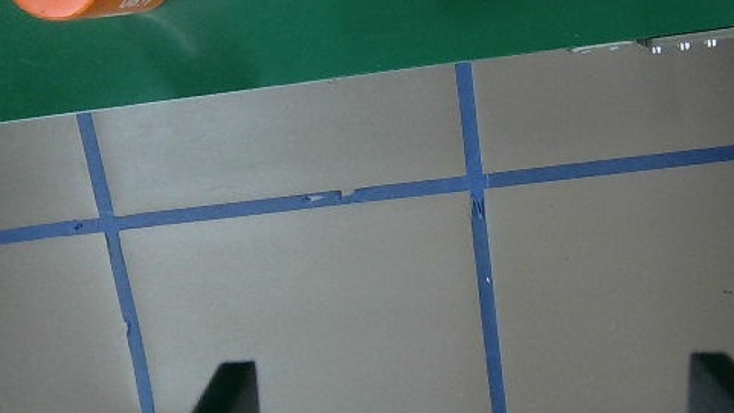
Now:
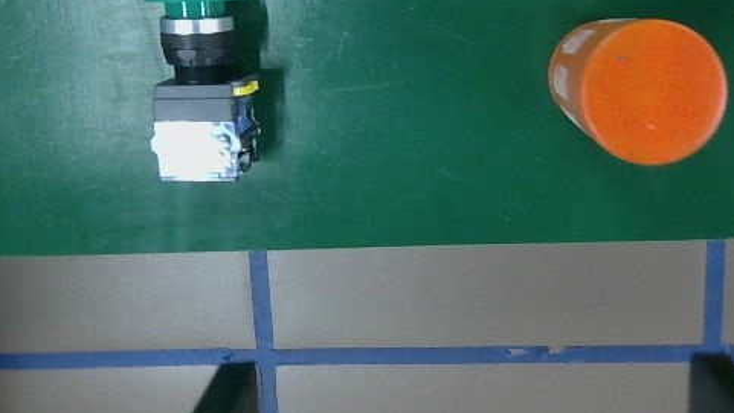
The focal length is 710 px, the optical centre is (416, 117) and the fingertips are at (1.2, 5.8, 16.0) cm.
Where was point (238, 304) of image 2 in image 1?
[79, 178]
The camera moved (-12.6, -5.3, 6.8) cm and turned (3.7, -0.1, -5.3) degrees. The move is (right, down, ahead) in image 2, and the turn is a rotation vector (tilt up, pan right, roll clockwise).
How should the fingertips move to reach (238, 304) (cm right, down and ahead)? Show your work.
In image 1: (79, 178)
Lens distortion: small
Corrected for the turn = (79, 178) rotated by (-3.7, 0.1, 5.3) degrees = (72, 193)
Shift in x = 72 − 238 = -166 px
Pixels from centre = 72 − 416 = -344 px
Depth = (focal length × move right − pixels from centre × move ahead) ÷ shift = (710 × (-12.6) − (-344) × 6.8) ÷ (-166) = (-8946 − (-2339.2)) ÷ (-166) = -6606.8 ÷ (-166) = 39.8 cm
Right of the camera = (x − centre x) × depth ÷ focal length = (238 − 416) × 39.8 ÷ 710 = -10.0 cm
Down from the camera = (y − centre y) × depth ÷ focal length = (304 − 117) × 39.8 ÷ 710 = 10.5 cm
From the fingertips = (right, down, depth) − fingertips = (-10.0, 10.5, 39.8) − (1.2, 5.8, 16.0) = (-11.2, 4.7, 23.8) cm
Between the fingers? no
